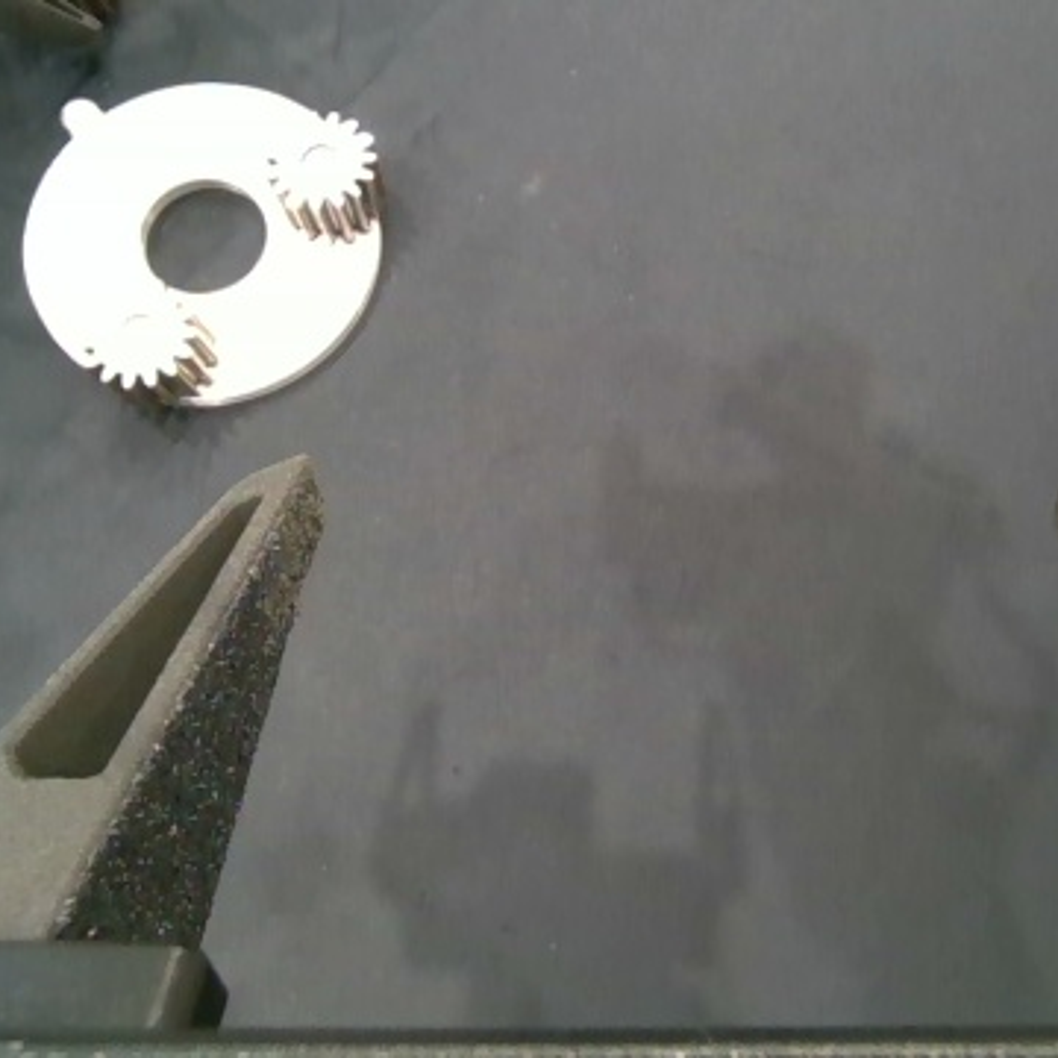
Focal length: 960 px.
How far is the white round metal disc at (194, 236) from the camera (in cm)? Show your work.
Physical size ≈ 13.9 cm
Endpoints: (41, 184), (369, 297)
Apparent size = sqrt((369 - 41)^2 + (297 - 184)^2) = 347 px
Depth = focal length * physical size / apparent size = 960 * 13.9 / 347 = 38.5 cm
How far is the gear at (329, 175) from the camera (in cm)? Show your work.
Physical size ≈ 4.1 cm
Endpoints: (310, 137), (359, 235)
Apparent size = sqrt((359 - 310)^2 + (235 - 137)^2) = 110 px
Depth = focal length * physical size / apparent size = 960 * 4.1 / 110 = 35.8 cm
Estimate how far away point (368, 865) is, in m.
0.34
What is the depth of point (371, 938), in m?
0.33
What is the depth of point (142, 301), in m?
0.37
